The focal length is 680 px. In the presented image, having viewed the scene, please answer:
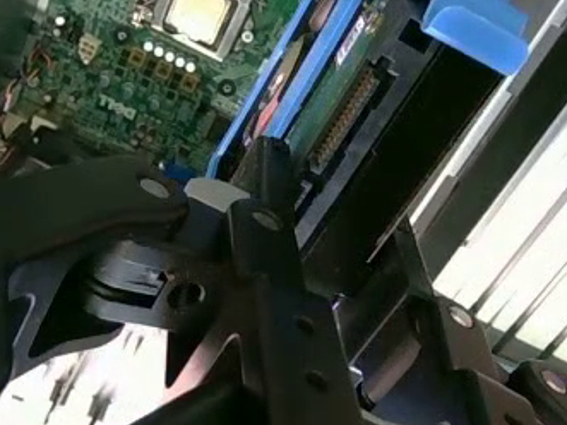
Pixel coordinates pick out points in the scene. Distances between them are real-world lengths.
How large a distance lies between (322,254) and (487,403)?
5.5 centimetres

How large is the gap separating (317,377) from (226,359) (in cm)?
1.6

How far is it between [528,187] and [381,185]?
0.394m

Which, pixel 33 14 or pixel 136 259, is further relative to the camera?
pixel 33 14

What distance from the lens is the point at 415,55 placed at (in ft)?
0.428

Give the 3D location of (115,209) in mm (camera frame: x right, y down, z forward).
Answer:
(-25, 0, 102)

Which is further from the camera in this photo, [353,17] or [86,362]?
[86,362]

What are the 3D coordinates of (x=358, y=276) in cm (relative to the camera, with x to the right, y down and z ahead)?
(1.6, 1.4, 14.5)

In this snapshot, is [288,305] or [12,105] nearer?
[288,305]

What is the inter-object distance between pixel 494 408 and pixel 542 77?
0.226 meters

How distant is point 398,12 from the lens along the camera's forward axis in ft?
0.443

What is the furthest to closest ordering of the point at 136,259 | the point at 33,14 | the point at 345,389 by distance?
the point at 33,14
the point at 136,259
the point at 345,389

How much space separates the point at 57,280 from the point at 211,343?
24mm

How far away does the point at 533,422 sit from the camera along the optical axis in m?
0.096

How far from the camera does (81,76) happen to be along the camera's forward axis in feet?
1.483

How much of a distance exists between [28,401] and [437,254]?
428 millimetres

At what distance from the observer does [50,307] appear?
0.332 ft

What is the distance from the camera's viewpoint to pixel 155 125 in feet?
1.531

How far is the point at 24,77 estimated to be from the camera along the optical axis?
45.3 centimetres

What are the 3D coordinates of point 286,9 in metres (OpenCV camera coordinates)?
(0.002, -0.125, 0.429)

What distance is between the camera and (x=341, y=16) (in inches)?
6.26

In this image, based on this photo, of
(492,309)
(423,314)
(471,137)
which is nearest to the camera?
(423,314)

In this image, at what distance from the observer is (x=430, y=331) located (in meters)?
0.120
